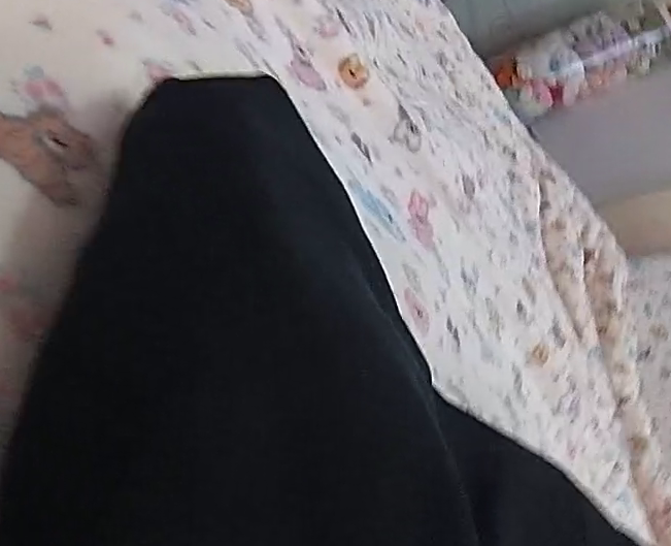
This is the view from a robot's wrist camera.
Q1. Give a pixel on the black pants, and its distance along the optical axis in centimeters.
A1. (237, 538), 9 cm

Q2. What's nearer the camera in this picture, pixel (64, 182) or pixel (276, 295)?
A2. Pixel (276, 295)

